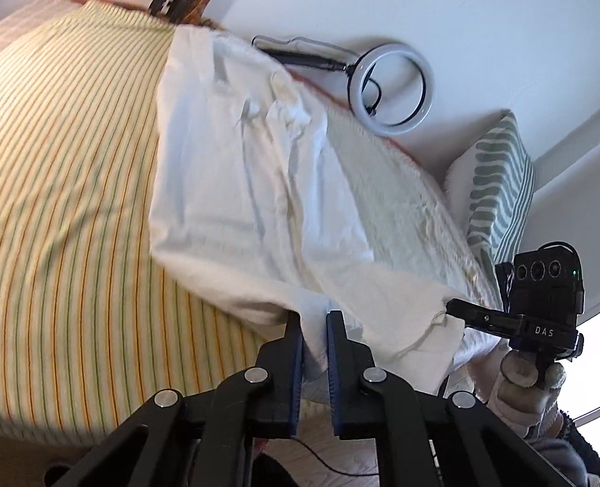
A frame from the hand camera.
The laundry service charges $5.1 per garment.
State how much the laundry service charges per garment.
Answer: $5.1 per garment
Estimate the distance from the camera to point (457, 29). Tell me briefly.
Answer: 0.505 metres.
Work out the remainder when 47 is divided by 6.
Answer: The remainder is 5
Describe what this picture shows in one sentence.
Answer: Black gripper jaws hold the edge of a white garment spread on a bed with a striped cover, while another black gripper held by a gloved hand grasps it at the right, with a ring-shaped light and a pillow further back.
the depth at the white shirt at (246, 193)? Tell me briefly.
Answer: 0.251 metres from the camera.
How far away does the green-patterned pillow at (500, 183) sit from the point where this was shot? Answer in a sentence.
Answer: I'd say 0.773 metres.
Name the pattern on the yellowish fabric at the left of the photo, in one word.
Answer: Stripes
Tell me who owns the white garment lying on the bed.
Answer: Can't tell from the photo
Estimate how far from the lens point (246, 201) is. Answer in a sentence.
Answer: Point (246, 201) sits about 0.246 metres away.
